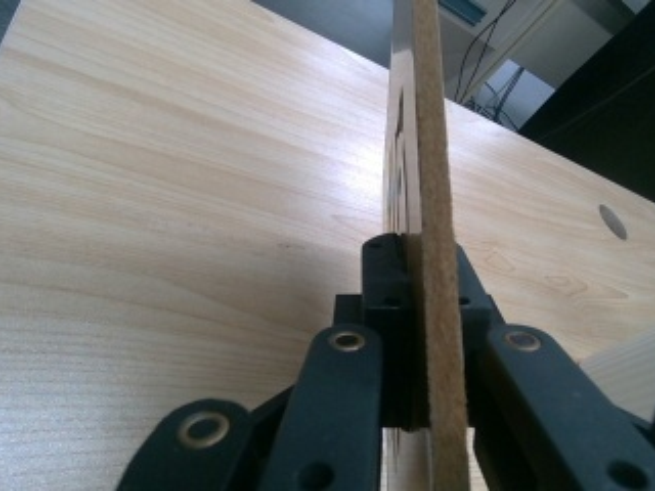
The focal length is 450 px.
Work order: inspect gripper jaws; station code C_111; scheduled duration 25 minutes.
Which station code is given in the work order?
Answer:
The station code given in the work order is C_111.
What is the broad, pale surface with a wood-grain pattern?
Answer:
It appears to be a tabletop.
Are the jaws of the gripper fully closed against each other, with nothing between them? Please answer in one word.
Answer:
No.
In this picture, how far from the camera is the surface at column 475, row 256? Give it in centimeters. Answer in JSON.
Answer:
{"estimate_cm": 30.4}
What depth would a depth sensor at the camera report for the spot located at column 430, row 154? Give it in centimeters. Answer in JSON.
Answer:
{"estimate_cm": 7.2}
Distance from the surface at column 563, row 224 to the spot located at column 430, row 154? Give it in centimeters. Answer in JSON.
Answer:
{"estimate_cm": 39.7}
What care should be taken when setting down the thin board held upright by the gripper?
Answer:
Lower it gently and lay it flat.
